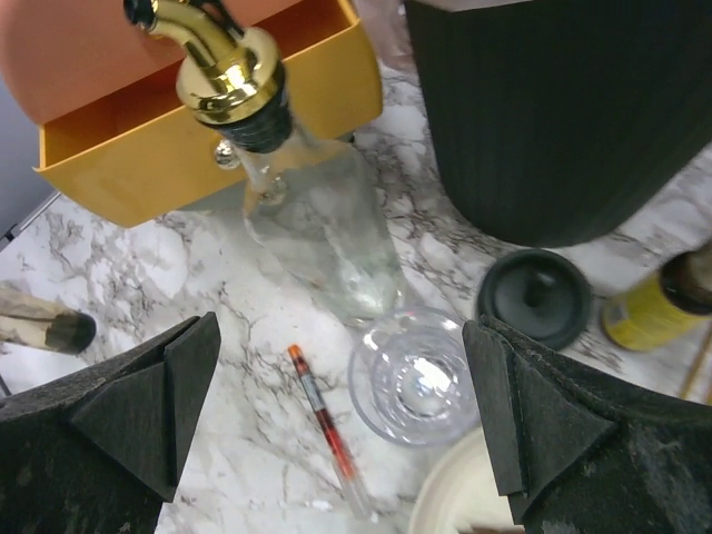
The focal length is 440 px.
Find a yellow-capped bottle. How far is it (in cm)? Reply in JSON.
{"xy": [669, 303], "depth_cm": 23.6}
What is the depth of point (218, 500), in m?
0.346
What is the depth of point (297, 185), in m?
0.187
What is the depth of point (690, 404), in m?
0.074
